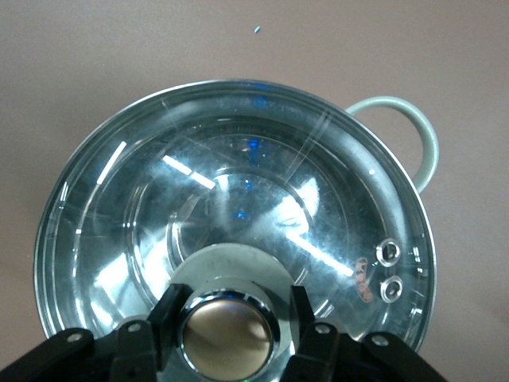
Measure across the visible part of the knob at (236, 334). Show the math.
Physical size ≈ 3.6 cm
Edges: (190, 362), (263, 318)
Size in pixels = √((263 − 190)² + (362 − 318)²) = 85 px
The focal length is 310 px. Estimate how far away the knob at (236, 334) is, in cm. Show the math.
Distance = focal length × physical size / size in pixels = 310 × 3.6 / 85 = 13.1 cm
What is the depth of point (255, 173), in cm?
19.5
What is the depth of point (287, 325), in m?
0.154
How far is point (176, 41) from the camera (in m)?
0.293
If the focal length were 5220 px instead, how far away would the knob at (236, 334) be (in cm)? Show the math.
Distance = focal length × physical size / size in pixels = 5220 × 3.6 / 85 = 221.1 cm
